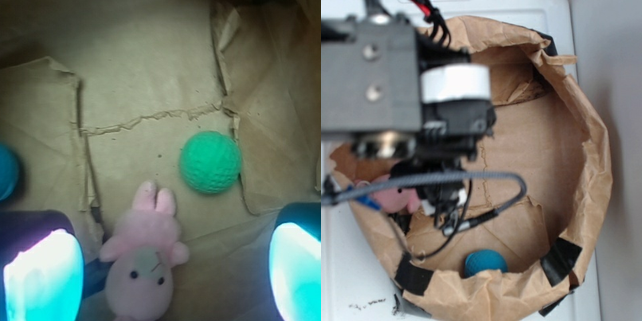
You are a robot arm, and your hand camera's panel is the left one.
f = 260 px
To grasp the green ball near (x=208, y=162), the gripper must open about 4 centimetres.
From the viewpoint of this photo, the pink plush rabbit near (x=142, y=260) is 14 centimetres away.
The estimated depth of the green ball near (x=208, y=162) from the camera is 16 centimetres.
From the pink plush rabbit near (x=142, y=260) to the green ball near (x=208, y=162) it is 7 centimetres.
